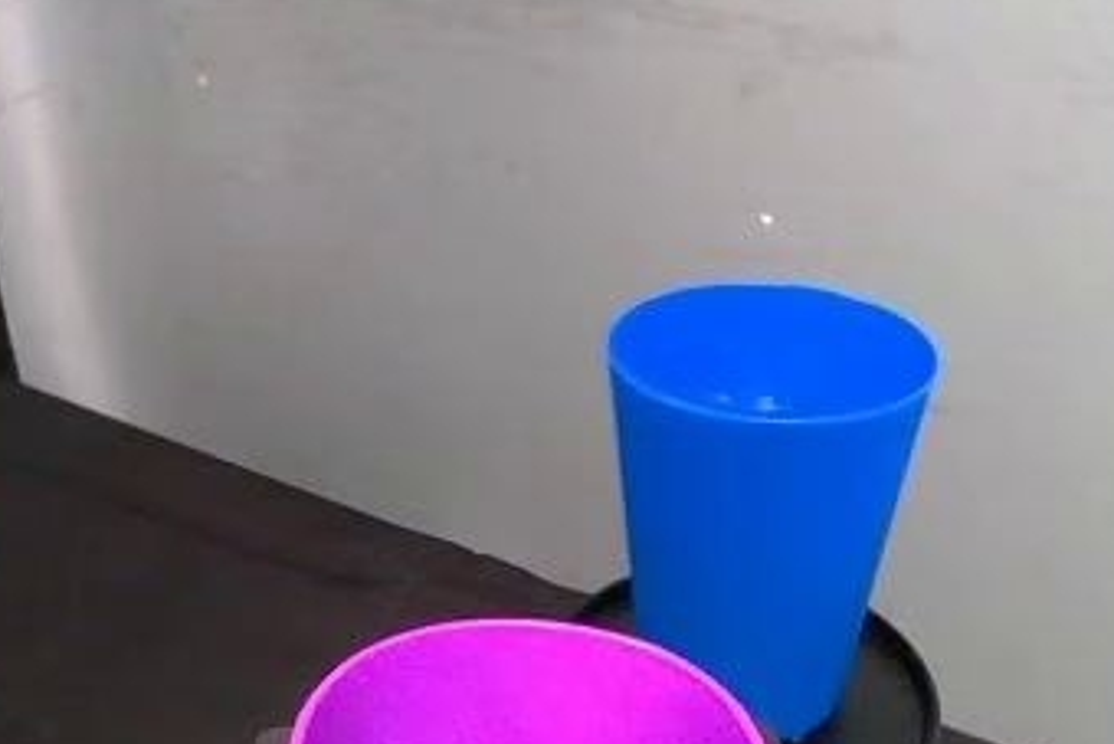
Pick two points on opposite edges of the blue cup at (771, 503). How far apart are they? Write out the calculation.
Real size ≈ 5.3 cm
Endpoints: (617, 457), (887, 538)
Size in the image = √((887 - 617)² + (538 - 457)²) = 282 px
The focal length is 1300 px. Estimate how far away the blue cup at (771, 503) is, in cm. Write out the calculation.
Depth = focal length · real size / size in the image = 1300 · 5.3 / 282 = 24.4 cm
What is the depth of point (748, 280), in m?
0.71
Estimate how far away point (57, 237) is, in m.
1.05
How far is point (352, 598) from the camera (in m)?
0.47
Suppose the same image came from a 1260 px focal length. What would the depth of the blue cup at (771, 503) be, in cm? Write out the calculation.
Depth = focal length · real size / size in the image = 1260 · 5.3 / 282 = 23.7 cm
